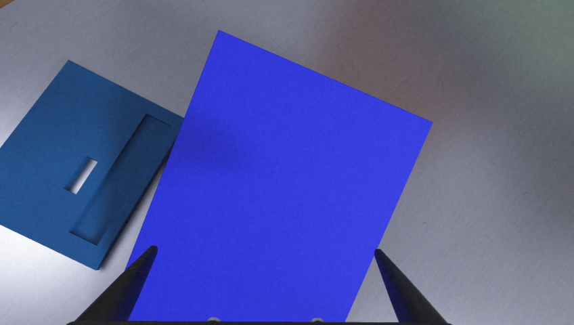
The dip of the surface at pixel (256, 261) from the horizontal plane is 20°.
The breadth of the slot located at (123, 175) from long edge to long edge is 2cm.
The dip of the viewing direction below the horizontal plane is 73°.
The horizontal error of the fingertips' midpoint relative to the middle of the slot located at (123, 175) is 12cm.
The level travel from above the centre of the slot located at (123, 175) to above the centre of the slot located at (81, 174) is 3cm.
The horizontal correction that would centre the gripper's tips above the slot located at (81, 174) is 15cm.
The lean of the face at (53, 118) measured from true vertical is 90°.
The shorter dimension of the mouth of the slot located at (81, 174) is 1cm.
